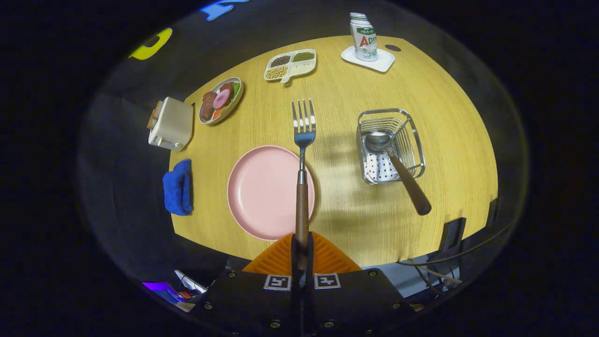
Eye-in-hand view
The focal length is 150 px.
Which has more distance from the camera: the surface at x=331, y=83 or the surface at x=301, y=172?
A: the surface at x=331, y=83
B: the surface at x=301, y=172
A
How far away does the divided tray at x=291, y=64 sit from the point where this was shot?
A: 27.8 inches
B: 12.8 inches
B
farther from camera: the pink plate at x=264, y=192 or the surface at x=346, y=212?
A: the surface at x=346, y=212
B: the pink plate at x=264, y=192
B
